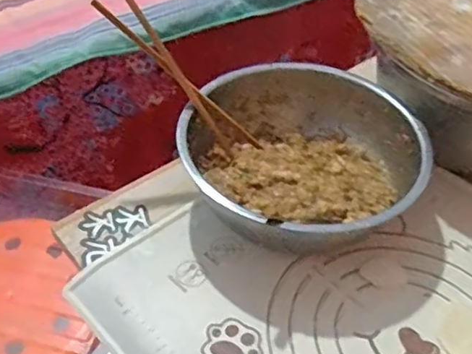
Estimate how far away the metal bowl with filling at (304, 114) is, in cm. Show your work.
Endpoints: (179, 158), (433, 158)
True size ≈ 25.3 cm
Apparent size = 433 - 179 = 254 px
Focal length ≈ 580 px
Distance = focal length × true size / apparent size = 580 × 25.3 / 254 = 57.8 cm
